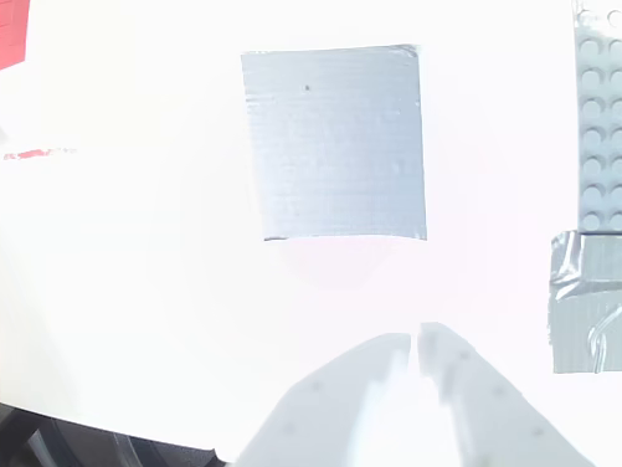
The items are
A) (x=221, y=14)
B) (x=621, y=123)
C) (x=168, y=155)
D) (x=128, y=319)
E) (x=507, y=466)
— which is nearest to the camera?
(x=507, y=466)

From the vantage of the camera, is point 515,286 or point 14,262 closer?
point 515,286

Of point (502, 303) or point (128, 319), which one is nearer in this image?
point (502, 303)

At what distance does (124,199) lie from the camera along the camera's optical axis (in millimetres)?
223

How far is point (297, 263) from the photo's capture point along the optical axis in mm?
213

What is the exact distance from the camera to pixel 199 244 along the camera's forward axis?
0.22 meters

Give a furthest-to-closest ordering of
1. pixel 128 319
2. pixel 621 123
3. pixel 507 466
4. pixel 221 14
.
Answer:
pixel 128 319 > pixel 221 14 > pixel 621 123 > pixel 507 466

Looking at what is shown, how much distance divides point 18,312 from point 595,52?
0.802ft

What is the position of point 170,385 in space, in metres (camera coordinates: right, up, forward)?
(-0.055, -0.059, 0.254)

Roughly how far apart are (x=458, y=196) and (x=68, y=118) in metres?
0.13

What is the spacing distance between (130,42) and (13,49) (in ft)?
0.15

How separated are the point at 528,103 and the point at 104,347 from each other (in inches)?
7.21

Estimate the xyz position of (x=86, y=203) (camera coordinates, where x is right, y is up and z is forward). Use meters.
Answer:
(-0.081, 0.010, 0.229)

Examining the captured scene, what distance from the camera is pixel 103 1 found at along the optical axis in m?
0.20

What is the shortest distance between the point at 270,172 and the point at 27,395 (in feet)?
0.60

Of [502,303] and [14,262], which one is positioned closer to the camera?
[502,303]

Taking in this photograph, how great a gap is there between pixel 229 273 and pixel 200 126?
0.05 metres

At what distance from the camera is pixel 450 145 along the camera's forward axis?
0.601 feet

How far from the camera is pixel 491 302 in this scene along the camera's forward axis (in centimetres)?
19.9

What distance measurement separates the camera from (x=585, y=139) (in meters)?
0.17

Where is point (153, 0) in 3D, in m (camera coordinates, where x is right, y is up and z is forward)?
(-0.049, 0.070, 0.190)

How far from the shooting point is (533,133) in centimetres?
17.4

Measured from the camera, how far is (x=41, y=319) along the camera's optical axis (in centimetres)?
26.3
